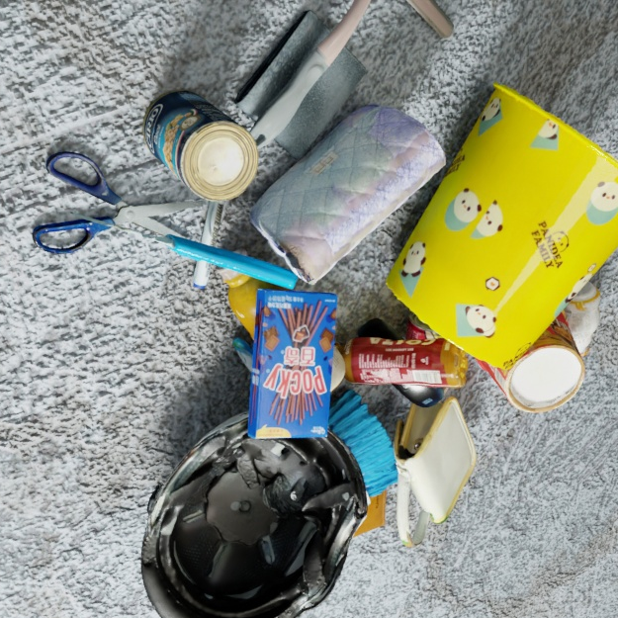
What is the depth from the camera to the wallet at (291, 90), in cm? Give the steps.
Edges: (369, 1), (256, 141)
Actual size parallel to the image plane: about 18.3 cm
Size in pixels = sqrt((369 - 256)^2 + (141 - 1)^2) = 180 px
Focal length: about 910 px
Distance = focal length * actual size / size in pixels = 910 * 18.3 / 180 = 92.5 cm
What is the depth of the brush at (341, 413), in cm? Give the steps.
Edges: (235, 337), (382, 492)
Actual size parallel to the image plane: about 26.4 cm
Size in pixels = sqrt((382 - 235)^2 + (492 - 337)^2) = 214 px
Distance = focal length * actual size / size in pixels = 910 * 26.4 / 214 = 112.3 cm
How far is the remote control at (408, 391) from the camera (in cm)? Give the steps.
Edges: (364, 323), (434, 405)
Actual size parallel to the image plane: about 13.3 cm
Size in pixels = sqrt((434 - 364)^2 + (405 - 323)^2) = 108 px
Distance = focal length * actual size / size in pixels = 910 * 13.3 / 108 = 112.1 cm
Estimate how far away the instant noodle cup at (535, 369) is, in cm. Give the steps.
Edges: (479, 365), (564, 316)
Actual size parallel to the image plane: about 13.0 cm
Size in pixels = sqrt((564 - 479)^2 + (365 - 316)^2) = 98 px
Distance = focal length * actual size / size in pixels = 910 * 13.0 / 98 = 120.7 cm
